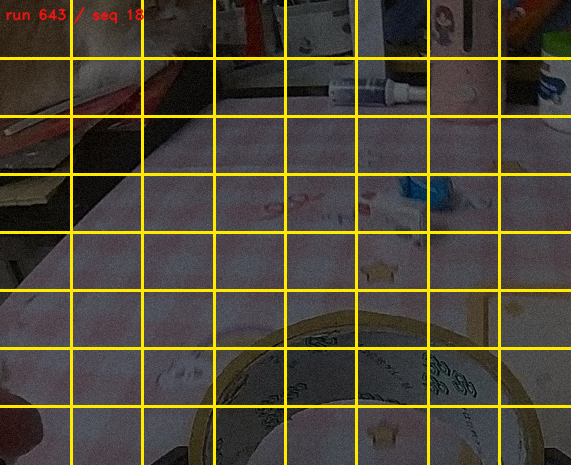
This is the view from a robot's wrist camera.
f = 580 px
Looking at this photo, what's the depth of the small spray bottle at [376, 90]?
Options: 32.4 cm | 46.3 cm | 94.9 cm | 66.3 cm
66.3 cm
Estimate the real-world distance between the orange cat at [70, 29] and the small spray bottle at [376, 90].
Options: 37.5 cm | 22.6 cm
37.5 cm
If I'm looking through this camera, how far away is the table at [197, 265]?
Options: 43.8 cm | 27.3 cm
43.8 cm
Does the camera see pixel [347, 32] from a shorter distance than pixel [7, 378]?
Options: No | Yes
No
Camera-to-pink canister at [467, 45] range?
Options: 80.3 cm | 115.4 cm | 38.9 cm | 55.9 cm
55.9 cm
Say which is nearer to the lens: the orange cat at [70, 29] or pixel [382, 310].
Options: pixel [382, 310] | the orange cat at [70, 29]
pixel [382, 310]
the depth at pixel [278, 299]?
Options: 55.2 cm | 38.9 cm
38.9 cm
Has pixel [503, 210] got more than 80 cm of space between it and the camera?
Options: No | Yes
No
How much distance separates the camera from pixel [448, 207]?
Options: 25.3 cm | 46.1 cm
46.1 cm
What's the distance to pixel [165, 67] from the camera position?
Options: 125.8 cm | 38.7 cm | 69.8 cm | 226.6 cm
69.8 cm
